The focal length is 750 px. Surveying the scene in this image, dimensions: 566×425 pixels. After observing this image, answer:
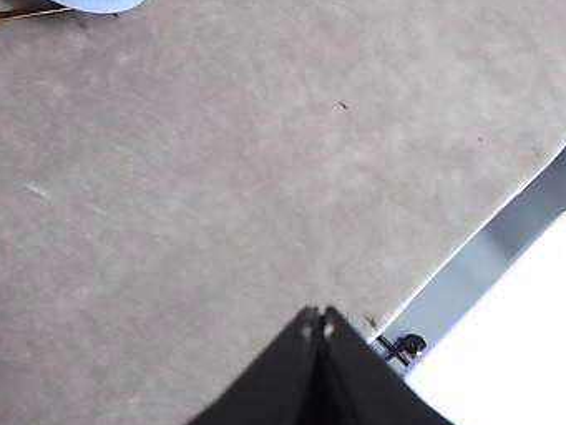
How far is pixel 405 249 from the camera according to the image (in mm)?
492

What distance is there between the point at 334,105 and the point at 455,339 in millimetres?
180

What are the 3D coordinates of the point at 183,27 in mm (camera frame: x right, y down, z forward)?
(-66, -122, 496)

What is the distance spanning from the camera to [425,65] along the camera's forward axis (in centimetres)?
59.8

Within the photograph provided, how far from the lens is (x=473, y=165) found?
0.566 metres

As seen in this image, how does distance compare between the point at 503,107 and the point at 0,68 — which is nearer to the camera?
the point at 0,68

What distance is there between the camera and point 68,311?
37.2cm

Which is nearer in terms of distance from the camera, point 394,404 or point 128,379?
point 394,404

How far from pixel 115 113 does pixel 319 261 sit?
0.486 ft

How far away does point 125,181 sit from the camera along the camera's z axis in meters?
0.420

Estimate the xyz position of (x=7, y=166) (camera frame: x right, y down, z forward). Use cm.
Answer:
(-14.1, -2.4, 39.3)

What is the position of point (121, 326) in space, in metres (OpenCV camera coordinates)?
(-0.080, 0.056, 0.381)

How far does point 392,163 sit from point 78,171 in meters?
0.219

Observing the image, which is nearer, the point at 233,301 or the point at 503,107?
the point at 233,301

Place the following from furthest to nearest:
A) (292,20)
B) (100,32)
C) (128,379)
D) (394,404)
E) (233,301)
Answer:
1. (292,20)
2. (100,32)
3. (233,301)
4. (128,379)
5. (394,404)

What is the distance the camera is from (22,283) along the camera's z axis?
1.210 ft

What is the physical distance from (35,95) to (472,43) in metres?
0.382

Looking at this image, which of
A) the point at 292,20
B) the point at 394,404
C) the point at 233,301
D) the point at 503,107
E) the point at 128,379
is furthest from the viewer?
the point at 503,107

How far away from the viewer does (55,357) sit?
0.359m

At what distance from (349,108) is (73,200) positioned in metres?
0.215

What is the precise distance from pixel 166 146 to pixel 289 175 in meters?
0.081

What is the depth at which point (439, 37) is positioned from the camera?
2.047 feet

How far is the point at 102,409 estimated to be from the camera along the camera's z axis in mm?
358
